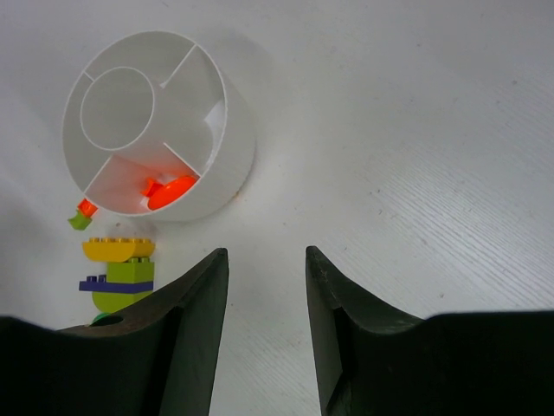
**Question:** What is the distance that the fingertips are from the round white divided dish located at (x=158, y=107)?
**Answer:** approximately 0.147 m

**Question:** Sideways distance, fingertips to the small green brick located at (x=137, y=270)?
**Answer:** 0.130 m left

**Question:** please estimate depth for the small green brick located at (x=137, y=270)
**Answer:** approximately 0.326 m

